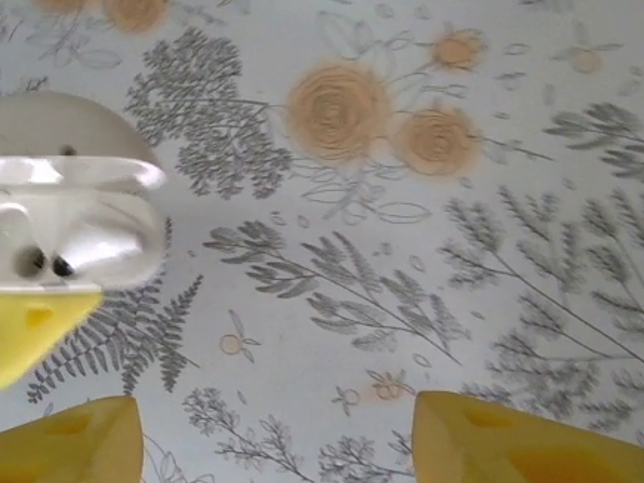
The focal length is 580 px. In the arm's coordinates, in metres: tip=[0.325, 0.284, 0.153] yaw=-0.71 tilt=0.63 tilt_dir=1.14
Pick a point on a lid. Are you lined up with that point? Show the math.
Lid: pixel (34, 140)
Going straight down, the gripper lands at: (344, 348)
Offset right in the picture ≈ -0.046 m
Offset up in the picture ≈ 0.050 m
Picture right, in the arm's axes = (cos(yaw), sin(yaw)) = (cos(-0.71), sin(-0.71)) = (0.758, -0.652)
Picture up, in the arm's axes = (-sin(yaw), cos(yaw)) = (0.652, 0.758)
Move = offset right × picture right + offset up × picture up = -0.046 × (0.758, -0.652) + 0.050 × (0.652, 0.758) = (-0.002, 0.068) m
Target = tip + move = (0.325, 0.284) + (-0.002, 0.068) = (0.323, 0.352) m
Length of the move = √((-0.002)² + 0.068²) = 0.068 m
Lined up (within 0.02 m)? 0.068 ≥ 0.02, so no
